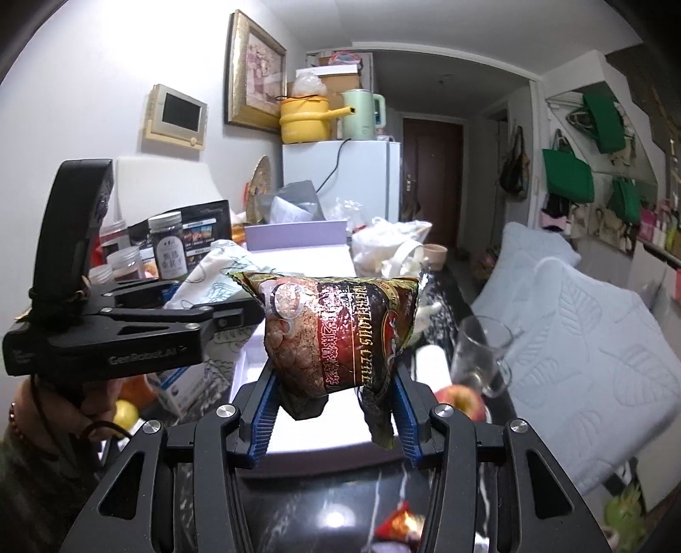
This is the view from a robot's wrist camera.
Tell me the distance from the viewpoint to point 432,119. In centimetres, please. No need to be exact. About 299 centimetres.
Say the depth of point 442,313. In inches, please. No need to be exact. Estimated at 23 inches.
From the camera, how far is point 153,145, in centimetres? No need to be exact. Around 45 centimetres.
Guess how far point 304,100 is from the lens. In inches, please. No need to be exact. 34 inches or so.
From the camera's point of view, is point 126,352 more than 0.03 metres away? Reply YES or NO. YES
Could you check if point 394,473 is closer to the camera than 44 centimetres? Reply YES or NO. YES
